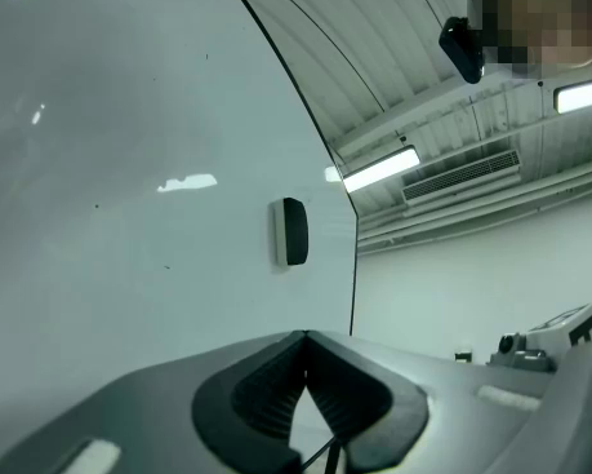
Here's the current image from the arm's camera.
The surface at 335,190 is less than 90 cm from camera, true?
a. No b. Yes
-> b. Yes
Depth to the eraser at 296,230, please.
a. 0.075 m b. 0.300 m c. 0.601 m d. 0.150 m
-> b. 0.300 m
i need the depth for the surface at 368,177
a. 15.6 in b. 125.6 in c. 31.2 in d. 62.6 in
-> d. 62.6 in
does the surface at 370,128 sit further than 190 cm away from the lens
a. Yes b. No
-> b. No
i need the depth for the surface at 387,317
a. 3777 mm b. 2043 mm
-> b. 2043 mm
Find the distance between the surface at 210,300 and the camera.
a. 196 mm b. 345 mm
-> a. 196 mm
